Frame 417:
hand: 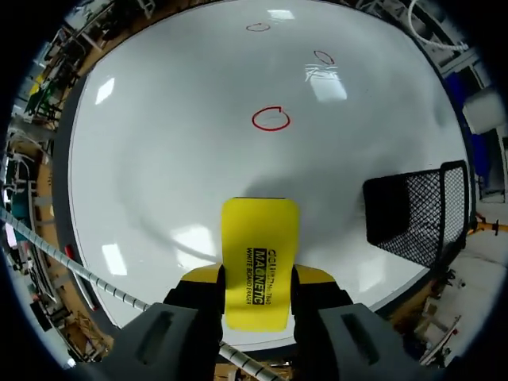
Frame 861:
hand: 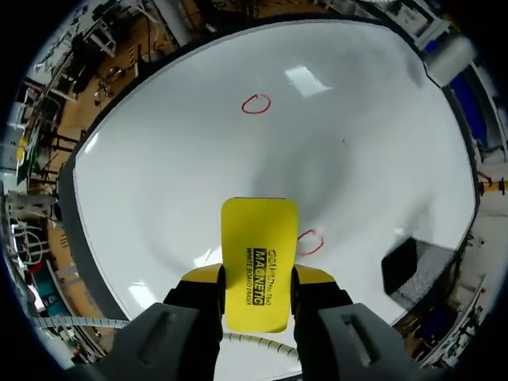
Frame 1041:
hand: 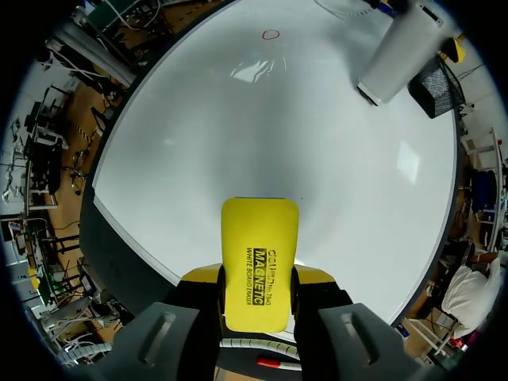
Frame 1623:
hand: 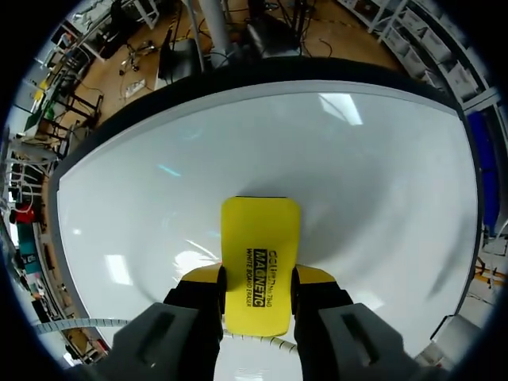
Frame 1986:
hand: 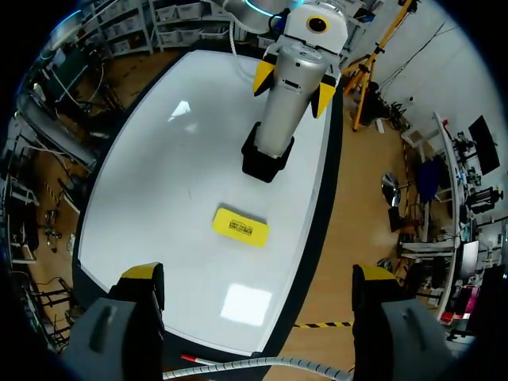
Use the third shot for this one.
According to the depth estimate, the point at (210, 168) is 18 cm from the camera.
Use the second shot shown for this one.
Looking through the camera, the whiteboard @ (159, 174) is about 18 cm away.
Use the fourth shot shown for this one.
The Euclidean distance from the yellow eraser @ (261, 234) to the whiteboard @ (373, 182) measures 11 cm.
